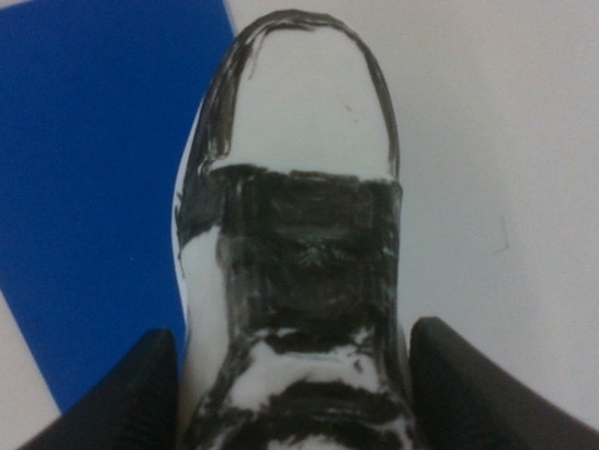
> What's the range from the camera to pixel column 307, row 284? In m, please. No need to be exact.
about 0.10 meters
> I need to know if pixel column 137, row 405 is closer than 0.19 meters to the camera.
yes
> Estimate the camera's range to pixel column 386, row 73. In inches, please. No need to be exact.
about 8 inches
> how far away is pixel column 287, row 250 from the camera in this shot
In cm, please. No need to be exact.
about 10 centimeters
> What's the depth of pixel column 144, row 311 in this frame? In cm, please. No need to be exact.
about 19 centimeters
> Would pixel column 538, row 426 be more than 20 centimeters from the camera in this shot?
no
